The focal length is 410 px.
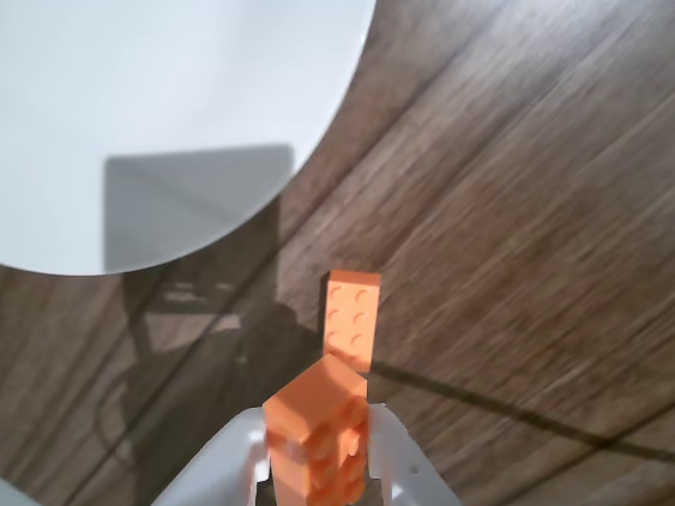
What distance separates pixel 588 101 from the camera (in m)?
0.131

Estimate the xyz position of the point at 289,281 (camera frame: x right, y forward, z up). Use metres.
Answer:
(-0.018, 0.157, -0.011)

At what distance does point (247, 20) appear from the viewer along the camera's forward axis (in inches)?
4.84

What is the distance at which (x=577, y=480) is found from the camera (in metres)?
0.171

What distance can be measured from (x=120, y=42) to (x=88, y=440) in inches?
6.90

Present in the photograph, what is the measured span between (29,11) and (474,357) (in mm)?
193

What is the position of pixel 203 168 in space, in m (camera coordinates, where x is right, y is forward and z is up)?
(-0.042, 0.128, 0.026)

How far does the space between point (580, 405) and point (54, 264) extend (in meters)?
0.194

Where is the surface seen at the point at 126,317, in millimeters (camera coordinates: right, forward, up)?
(-88, 169, -27)

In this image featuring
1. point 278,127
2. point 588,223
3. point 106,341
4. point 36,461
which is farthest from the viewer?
point 36,461

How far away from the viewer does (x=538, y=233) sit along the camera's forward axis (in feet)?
0.472

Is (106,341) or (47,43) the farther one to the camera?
(106,341)

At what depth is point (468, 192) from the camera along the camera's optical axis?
142 mm

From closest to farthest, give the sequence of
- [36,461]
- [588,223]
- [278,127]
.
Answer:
[278,127], [588,223], [36,461]

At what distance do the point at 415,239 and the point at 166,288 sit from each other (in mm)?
99

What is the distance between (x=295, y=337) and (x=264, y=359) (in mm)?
17

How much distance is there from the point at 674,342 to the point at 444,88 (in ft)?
0.388

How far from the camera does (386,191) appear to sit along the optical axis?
144mm

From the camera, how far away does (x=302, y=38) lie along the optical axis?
117 millimetres

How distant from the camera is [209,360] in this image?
6.72 inches

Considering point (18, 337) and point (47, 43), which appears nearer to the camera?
point (47, 43)

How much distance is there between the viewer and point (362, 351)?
137mm
